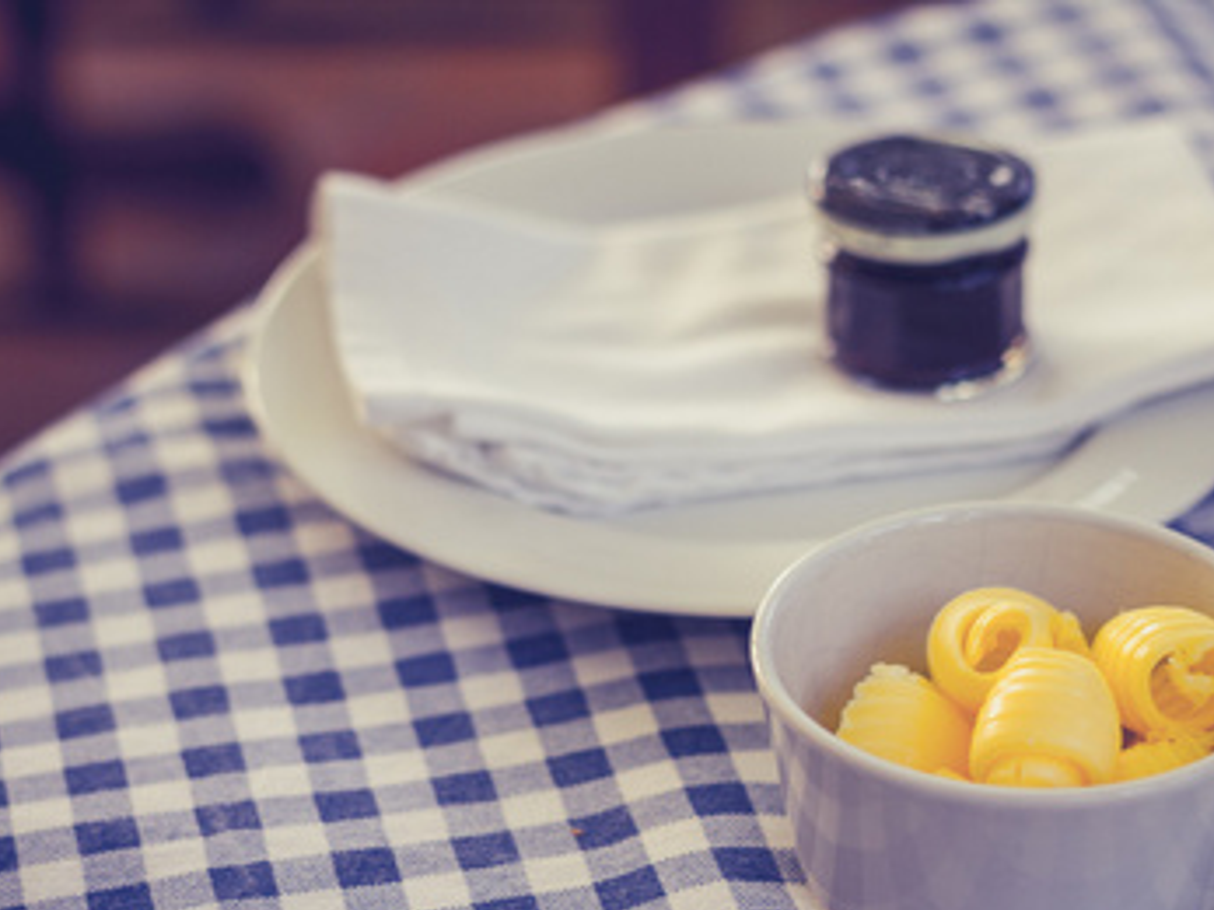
<question>What would the jar lid at (925,197) measure tip to tip?</question>
<answer>The estimated length of the jar lid at (925,197) is 0.043 meters.</answer>
<question>width check, the glass jam jar at (925,264) vs 0.02 meters: is it wider
True or false?</question>
<answer>true</answer>
<question>How far are the folded white napkin at (750,348) and the white ceramic ramekin at (1005,834) from each other?</question>
<answer>The Euclidean distance from the folded white napkin at (750,348) to the white ceramic ramekin at (1005,834) measures 0.173 meters.</answer>
